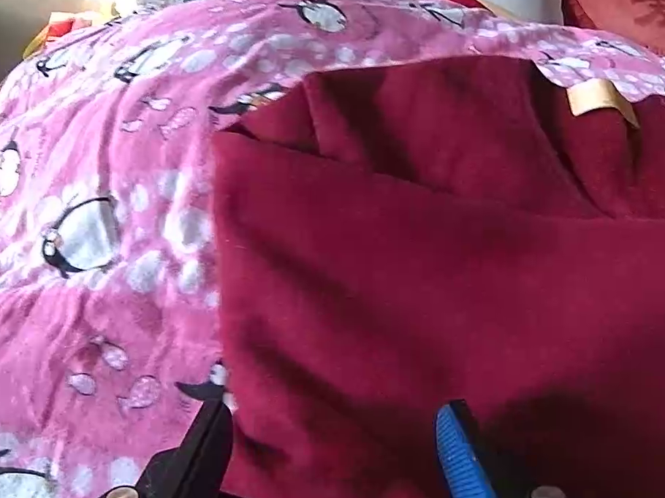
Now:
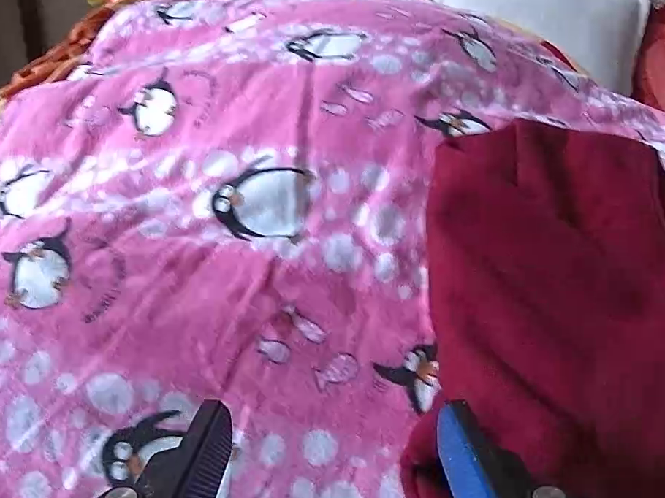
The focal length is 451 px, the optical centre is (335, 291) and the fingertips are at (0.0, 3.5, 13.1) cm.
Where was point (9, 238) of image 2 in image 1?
out of view
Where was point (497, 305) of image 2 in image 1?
[283, 298]
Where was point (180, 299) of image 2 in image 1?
[11, 346]
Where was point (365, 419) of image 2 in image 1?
[166, 443]
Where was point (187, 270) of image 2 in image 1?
[19, 318]
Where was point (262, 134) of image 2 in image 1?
[75, 171]
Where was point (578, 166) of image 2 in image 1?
[403, 105]
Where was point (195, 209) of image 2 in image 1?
[33, 257]
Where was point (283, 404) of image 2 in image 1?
[89, 436]
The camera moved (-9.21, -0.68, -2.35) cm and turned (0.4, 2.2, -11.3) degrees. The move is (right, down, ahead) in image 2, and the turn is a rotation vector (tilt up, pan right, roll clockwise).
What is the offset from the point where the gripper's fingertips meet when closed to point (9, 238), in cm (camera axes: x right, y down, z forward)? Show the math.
Same point in image 1: out of view, so can't triangulate
Depth by eye ≈ 18.9 cm
Right of the camera ≈ -17.0 cm
Down from the camera ≈ -2.8 cm
Offset = (right, down, depth) − fingertips = (-17.0, -2.8, 18.9) − (0.0, 3.5, 13.1) = (-17.0, -6.3, 5.8) cm
Between the fingers? no
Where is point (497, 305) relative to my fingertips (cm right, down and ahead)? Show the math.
Same point in image 1: (283, 298)
Lens distortion: small
Corrected for the turn = (283, 298) rotated by (-0.4, -2.2, 11.3) degrees = (265, 289)
Parallax in x = 265 − 497 = -232 px
Pixels from centre = 265 − 335 = -70 px
Depth = (focal length × move right − pixels from centre × move ahead) ÷ parallax = (451 × (-9.21) − (-70) × (-2.35)) ÷ (-232) = (-4153.71 − 164.5) ÷ (-232) = -4318.21 ÷ (-232) = 18.6 cm
Right of the camera ≈ 7.0 cm
Down from the camera ≈ 0.6 cm
Offset = (right, down, depth) − fingertips = (7.0, 0.6, 18.6) − (0.0, 3.5, 13.1) = (7.0, -2.9, 5.5) cm
Between the fingers? no
